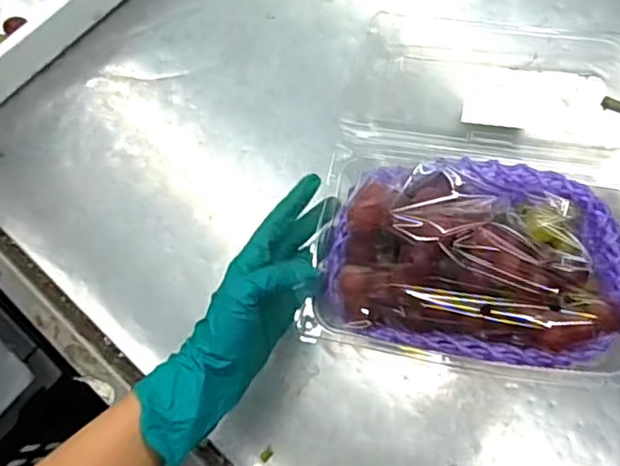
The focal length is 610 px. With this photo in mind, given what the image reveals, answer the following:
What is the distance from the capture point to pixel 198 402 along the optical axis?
0.417 m

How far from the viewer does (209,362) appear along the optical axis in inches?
16.71

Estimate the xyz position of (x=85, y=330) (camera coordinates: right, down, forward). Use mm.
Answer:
(-189, 79, 589)

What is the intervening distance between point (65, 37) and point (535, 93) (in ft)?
1.612

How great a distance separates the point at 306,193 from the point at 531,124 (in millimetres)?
235

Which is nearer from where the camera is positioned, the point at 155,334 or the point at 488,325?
the point at 488,325

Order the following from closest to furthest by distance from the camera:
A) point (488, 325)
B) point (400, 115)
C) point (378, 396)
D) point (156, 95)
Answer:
point (488, 325)
point (378, 396)
point (400, 115)
point (156, 95)

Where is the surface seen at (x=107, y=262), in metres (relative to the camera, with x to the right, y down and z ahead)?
(-0.178, 0.021, 0.602)

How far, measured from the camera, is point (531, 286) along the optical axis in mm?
405

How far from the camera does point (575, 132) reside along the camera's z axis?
53.2 cm

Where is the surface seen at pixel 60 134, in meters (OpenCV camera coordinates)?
(-0.243, -0.103, 0.648)

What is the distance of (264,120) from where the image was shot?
60.7 cm

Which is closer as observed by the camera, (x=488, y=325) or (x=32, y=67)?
(x=488, y=325)

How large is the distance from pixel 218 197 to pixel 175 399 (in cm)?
22.5

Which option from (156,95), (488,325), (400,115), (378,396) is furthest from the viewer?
(156,95)

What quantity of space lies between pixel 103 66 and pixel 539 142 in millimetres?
451

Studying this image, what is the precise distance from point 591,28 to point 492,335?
0.337 metres

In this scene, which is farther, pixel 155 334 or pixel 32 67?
pixel 32 67

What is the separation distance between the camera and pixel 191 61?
635mm

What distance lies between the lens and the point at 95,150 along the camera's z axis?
24.93 inches

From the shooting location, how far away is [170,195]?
603 mm

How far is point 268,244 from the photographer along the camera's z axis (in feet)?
1.507

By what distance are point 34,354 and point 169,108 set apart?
0.246 meters
